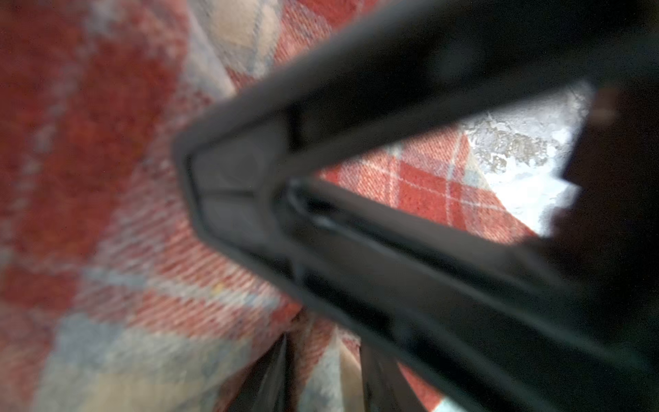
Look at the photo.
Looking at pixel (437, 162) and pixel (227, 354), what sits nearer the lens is pixel (227, 354).
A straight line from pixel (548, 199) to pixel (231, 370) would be 29.2 centimetres long.
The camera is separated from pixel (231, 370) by 8.4 centimetres.
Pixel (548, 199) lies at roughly 22.1 centimetres from the camera.
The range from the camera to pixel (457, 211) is 16.5 centimetres.
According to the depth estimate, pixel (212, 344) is 8.0 centimetres from the camera.
